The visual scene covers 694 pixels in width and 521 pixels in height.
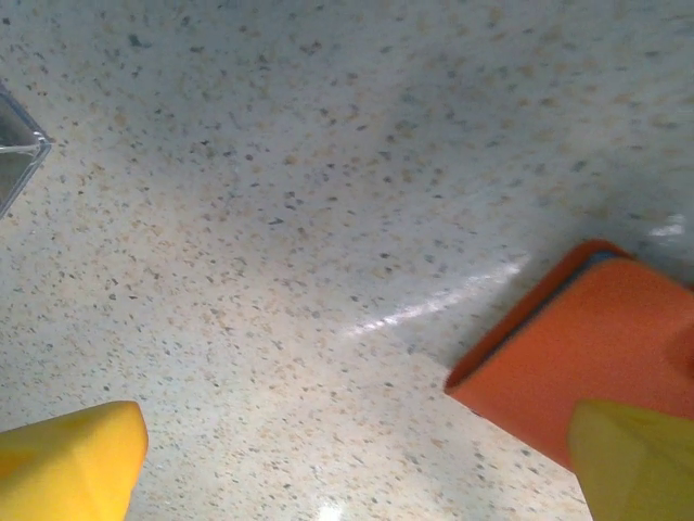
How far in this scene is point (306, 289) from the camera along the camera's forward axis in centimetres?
15.4

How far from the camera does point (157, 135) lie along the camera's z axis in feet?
0.46

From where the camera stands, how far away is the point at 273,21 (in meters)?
0.11

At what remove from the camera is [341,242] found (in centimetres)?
14.0

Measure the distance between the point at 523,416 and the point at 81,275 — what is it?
18.8 centimetres

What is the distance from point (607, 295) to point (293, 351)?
0.369ft

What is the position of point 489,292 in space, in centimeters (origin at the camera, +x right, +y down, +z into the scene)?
(4.4, 0.9, 13.3)

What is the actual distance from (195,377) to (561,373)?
0.511ft

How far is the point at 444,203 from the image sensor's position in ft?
0.41

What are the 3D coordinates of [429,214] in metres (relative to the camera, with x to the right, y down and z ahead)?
(0.024, -0.015, 0.126)

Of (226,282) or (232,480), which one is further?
(232,480)

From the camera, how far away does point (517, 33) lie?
0.10 meters

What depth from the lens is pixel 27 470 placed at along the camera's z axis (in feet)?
0.21

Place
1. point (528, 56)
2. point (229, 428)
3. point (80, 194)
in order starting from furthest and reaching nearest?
point (229, 428) > point (80, 194) > point (528, 56)

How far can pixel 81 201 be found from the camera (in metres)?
0.17

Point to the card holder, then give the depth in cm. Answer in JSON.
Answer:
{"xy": [564, 358], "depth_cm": 12.0}

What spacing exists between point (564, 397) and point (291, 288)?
9.6cm
